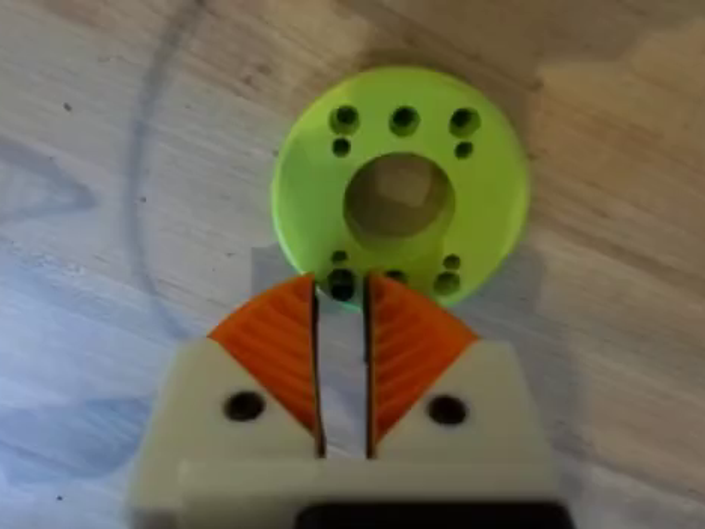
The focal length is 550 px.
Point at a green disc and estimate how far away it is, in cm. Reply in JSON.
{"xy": [402, 174], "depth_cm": 20.0}
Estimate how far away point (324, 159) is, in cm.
18.3
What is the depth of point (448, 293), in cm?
21.3
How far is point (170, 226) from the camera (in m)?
0.216
